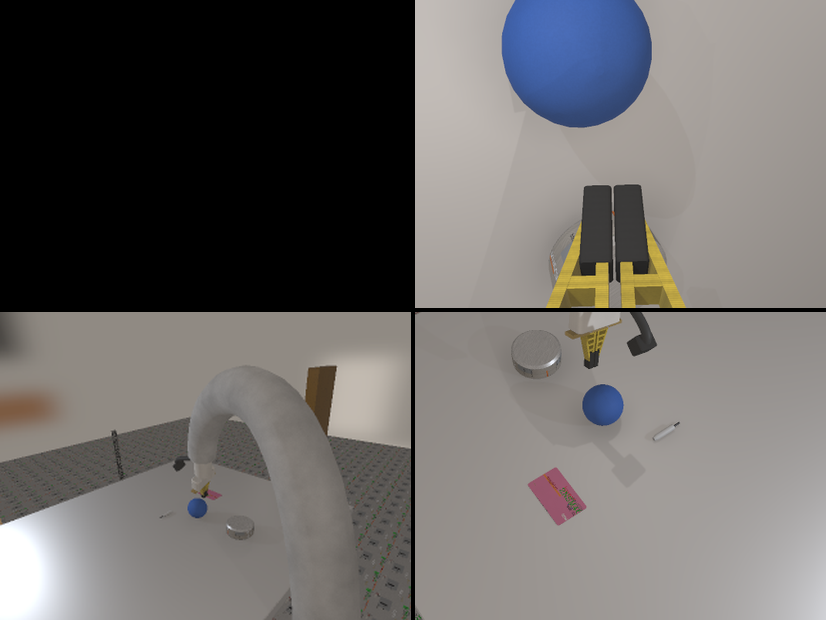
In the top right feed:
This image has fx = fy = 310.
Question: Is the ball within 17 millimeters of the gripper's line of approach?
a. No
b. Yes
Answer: a

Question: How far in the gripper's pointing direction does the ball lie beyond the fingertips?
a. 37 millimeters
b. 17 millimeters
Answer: a

